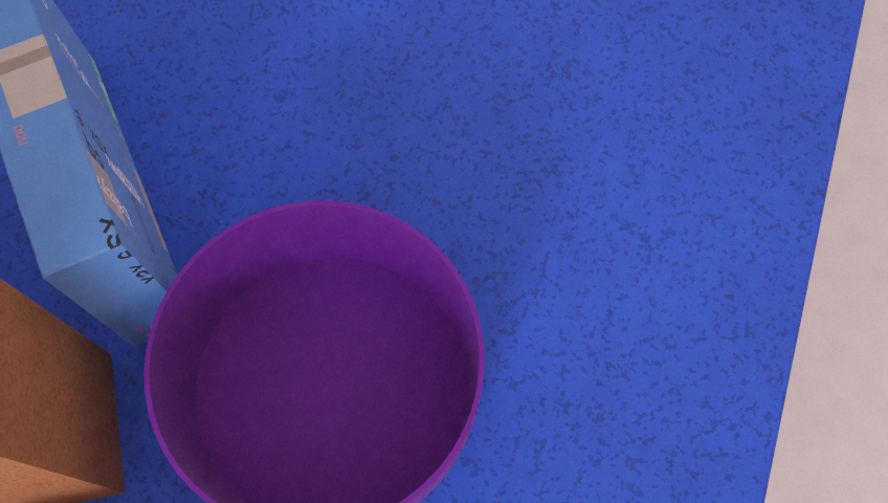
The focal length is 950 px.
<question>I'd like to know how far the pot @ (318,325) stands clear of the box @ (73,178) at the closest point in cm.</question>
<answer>Around 0.6cm</answer>
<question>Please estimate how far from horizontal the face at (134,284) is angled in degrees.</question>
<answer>Around 90 degrees</answer>
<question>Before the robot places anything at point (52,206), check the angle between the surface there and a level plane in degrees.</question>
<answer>Around 0 degrees</answer>
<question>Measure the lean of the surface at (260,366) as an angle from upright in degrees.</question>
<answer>Around 90 degrees</answer>
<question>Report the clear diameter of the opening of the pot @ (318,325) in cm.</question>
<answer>Around 14.0cm</answer>
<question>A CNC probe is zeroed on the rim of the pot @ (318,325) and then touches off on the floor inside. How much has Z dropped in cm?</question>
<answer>Around 6.2cm</answer>
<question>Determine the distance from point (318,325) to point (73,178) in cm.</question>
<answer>Around 14.3cm</answer>
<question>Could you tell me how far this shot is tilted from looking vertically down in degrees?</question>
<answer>Around 19 degrees</answer>
